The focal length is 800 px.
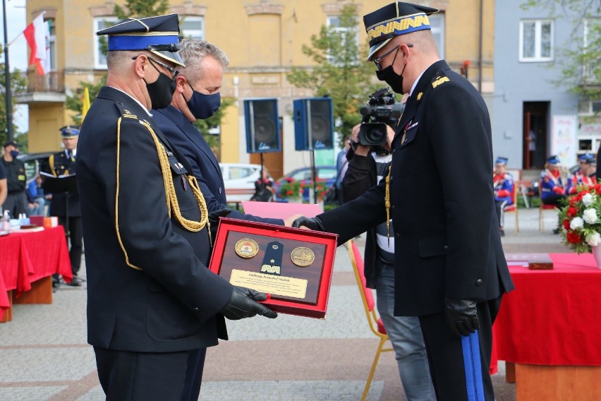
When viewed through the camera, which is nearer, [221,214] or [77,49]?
[221,214]

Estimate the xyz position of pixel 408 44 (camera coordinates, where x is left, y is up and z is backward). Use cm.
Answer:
(-48, 69, -354)

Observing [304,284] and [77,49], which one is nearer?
[304,284]

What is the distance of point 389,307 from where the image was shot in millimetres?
4773

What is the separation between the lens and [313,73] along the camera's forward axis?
1114 inches

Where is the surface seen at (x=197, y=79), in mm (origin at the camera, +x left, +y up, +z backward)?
(529, 619, -4098)

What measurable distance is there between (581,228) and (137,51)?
3.18 metres

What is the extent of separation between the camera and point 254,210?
4066mm

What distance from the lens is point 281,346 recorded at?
7168 millimetres

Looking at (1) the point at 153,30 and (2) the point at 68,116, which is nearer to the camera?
(1) the point at 153,30

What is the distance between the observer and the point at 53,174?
11.0 metres

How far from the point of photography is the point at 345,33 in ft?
90.7

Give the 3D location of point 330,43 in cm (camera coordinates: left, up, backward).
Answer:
(-103, 538, -2745)

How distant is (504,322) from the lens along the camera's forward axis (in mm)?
4809

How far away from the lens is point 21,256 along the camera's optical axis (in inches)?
346

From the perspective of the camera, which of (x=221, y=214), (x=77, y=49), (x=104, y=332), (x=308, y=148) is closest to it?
(x=104, y=332)

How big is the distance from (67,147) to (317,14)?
72.7 feet

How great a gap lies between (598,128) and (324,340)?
1113 inches

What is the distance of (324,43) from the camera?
90.5 ft

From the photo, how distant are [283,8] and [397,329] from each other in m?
28.5

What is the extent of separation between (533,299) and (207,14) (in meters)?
29.0

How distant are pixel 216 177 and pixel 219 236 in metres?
0.82

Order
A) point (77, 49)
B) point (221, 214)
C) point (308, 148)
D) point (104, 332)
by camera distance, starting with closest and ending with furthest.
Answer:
point (104, 332) < point (221, 214) < point (308, 148) < point (77, 49)
